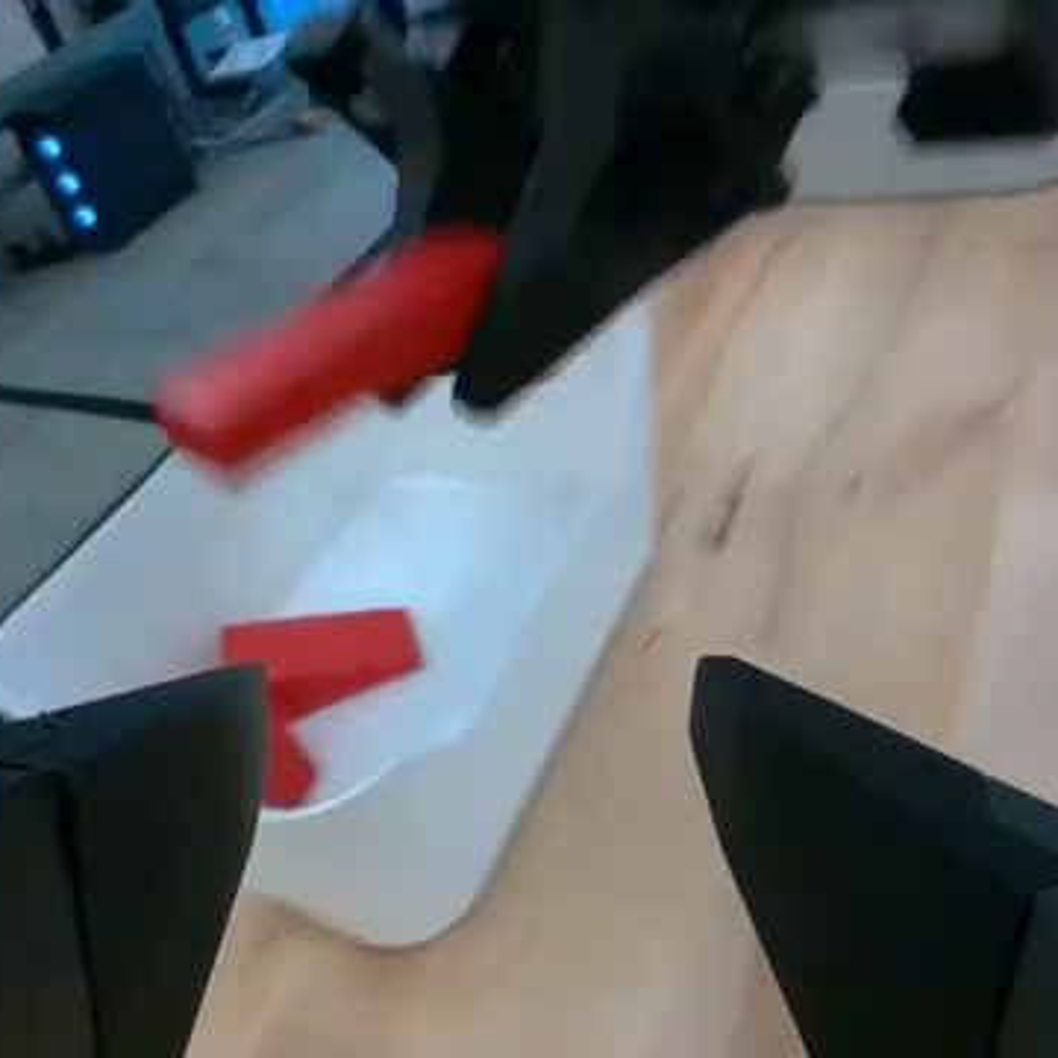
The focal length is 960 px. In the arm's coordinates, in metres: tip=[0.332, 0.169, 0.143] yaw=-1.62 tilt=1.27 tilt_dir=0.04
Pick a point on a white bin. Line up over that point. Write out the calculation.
White bin: at (442, 515)
Spot straight below the gripper: below the picture
Error right in the picture ≈ -0.031 m
Error up in the picture ≈ 0.228 m
Picture right, in the arm's axes = (cos(yaw), sin(yaw)) = (cos(-1.62), sin(-1.62)) = (-0.049, -0.999)
Picture up, in the arm's axes = (-sin(yaw), cos(yaw)) = (0.999, -0.049)
Move = error right × picture right + error up × picture up = -0.031 × (-0.049, -0.999) + 0.228 × (0.999, -0.049) = (0.229, 0.020) m
Target = tip + move = (0.332, 0.169) + (0.229, 0.020) = (0.561, 0.189) m
Distance to move = √(0.229² + 0.020²) = 0.230 m
Lined up to begin with (within 0.02 m)? 0.230 ≥ 0.02, so no
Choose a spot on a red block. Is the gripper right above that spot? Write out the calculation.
Red block: at (330, 656)
Spot straight below the gripper: below the picture
Error right in the picture ≈ -0.069 m
Error up in the picture ≈ 0.150 m
Picture right, in the arm's axes = (cos(yaw), sin(yaw)) = (cos(-1.62), sin(-1.62)) = (-0.049, -0.999)
Picture up, in the arm's axes = (-sin(yaw), cos(yaw)) = (0.999, -0.049)
Move = error right × picture right + error up × picture up = -0.069 × (-0.049, -0.999) + 0.150 × (0.999, -0.049) = (0.153, 0.062) m
Target = tip + move = (0.332, 0.169) + (0.153, 0.062) = (0.485, 0.231) m
Distance to move = √(0.153² + 0.062²) = 0.165 m
Lined up (within 0.02 m)? 0.165 ≥ 0.02, so no
